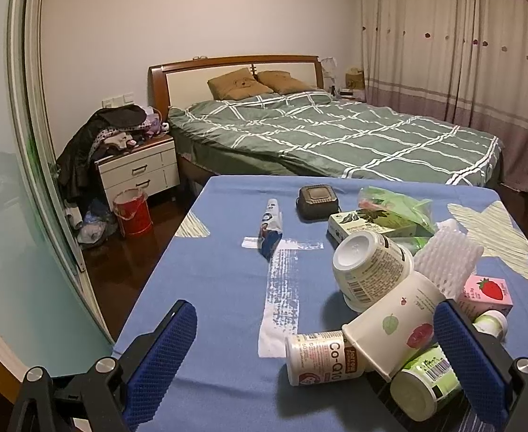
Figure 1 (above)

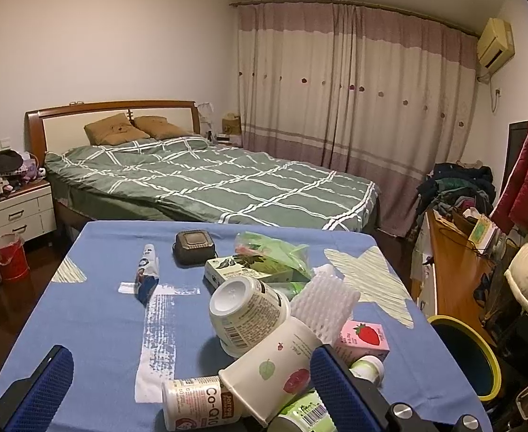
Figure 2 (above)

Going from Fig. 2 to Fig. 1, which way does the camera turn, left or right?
left
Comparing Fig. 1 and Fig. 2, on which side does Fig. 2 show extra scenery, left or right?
right
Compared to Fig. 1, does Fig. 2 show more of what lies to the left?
no
